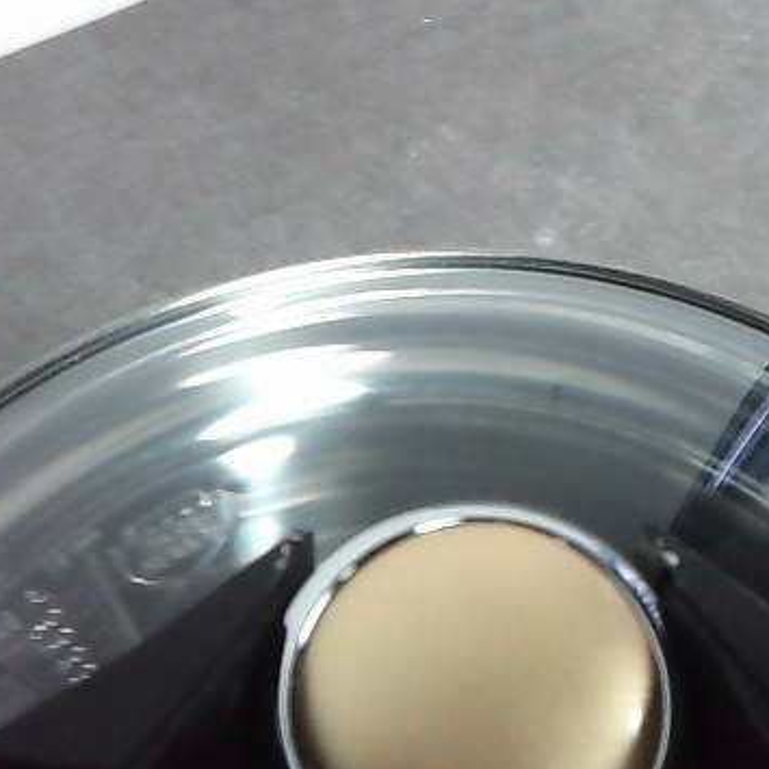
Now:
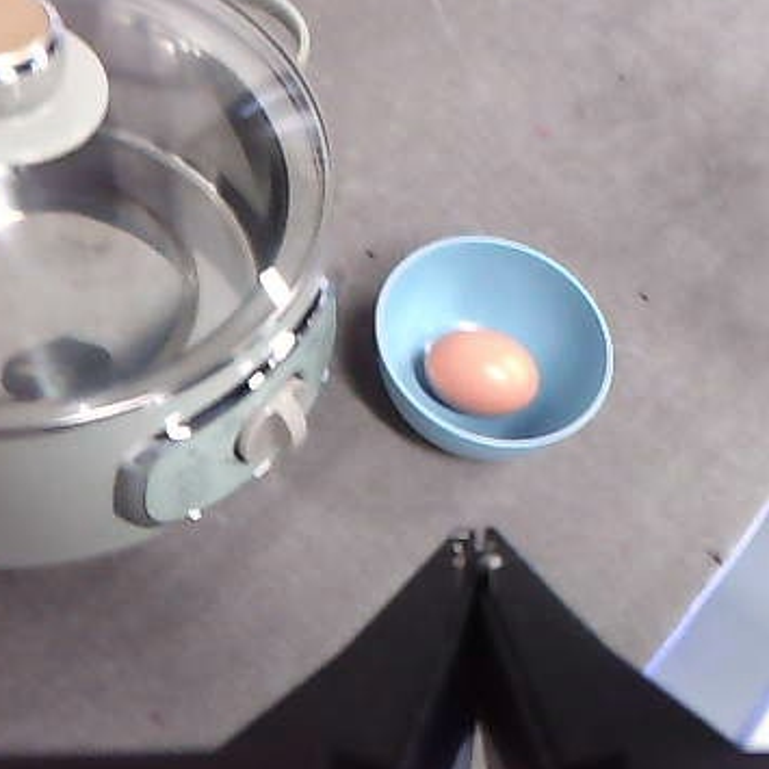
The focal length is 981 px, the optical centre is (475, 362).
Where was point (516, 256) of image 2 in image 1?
out of view
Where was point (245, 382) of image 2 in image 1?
out of view
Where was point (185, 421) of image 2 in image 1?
out of view
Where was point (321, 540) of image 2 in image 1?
out of view
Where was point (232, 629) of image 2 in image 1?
out of view
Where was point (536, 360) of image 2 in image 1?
out of view
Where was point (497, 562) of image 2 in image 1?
on the gripper
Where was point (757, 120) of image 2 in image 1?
out of view
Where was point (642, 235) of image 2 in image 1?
out of view
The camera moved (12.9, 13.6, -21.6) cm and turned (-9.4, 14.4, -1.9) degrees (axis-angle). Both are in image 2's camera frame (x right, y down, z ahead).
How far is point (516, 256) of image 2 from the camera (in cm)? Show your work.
In image 1: out of view, so can't triangulate
Depth by eye ≈ 51.6 cm
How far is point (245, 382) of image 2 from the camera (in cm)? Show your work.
In image 1: out of view, so can't triangulate
Depth by eye ≈ 36.2 cm
